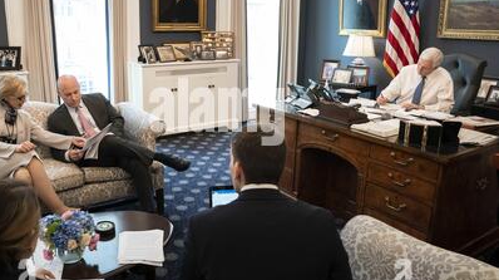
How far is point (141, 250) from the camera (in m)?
2.131
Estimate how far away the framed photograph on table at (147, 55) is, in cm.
533.0
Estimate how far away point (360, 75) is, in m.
5.625
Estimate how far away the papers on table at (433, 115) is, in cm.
317.4
